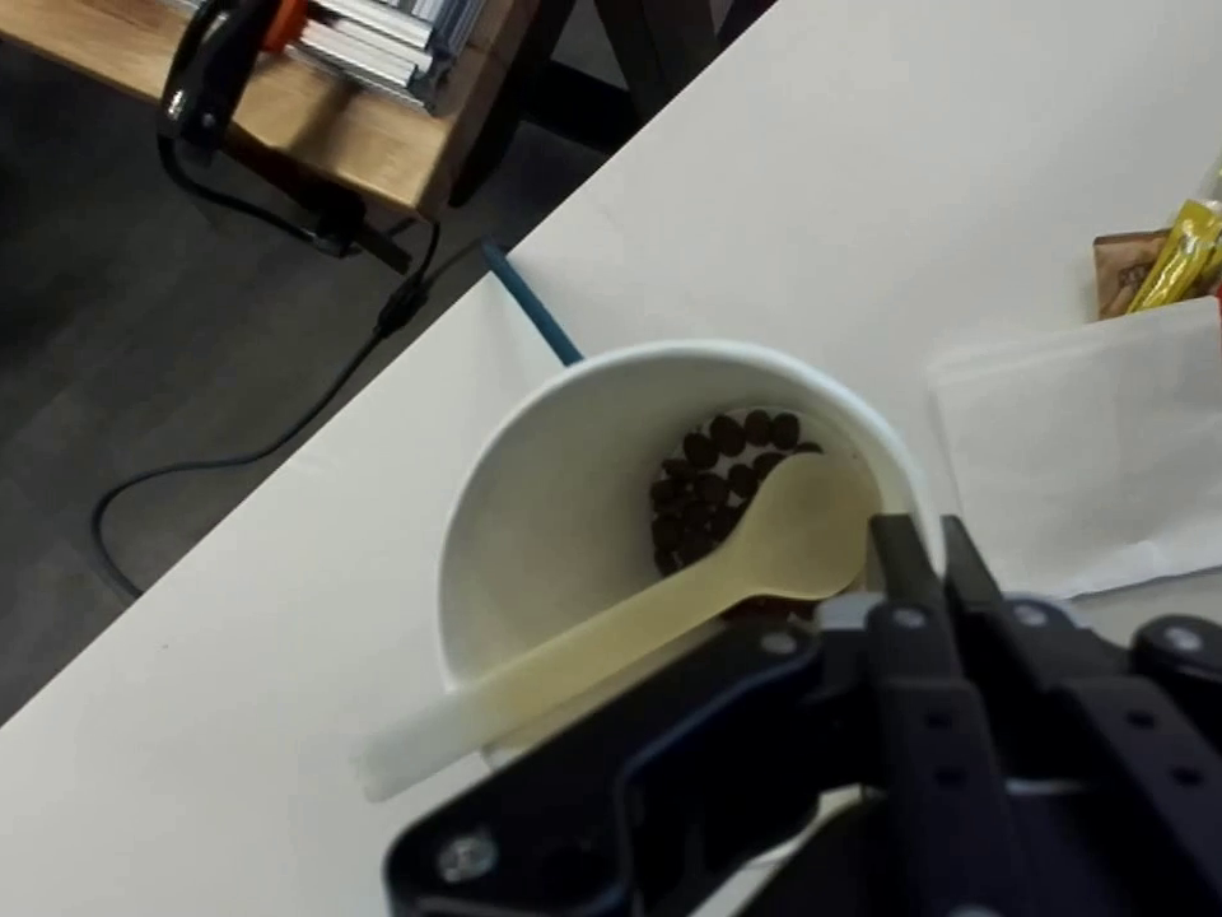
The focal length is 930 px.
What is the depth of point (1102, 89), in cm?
42.9
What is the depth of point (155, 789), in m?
0.443
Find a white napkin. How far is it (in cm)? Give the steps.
Pixel: (1097, 466)
Opposite edges: (1069, 329), (1123, 587)
Apparent span = √((1123 − 1069)² + (587 − 329)²) = 264 px
True span ≈ 11.8 cm
Depth = focal length × true span ÷ apparent span = 930 × 11.8 ÷ 264 = 41.6 cm
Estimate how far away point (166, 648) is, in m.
0.446
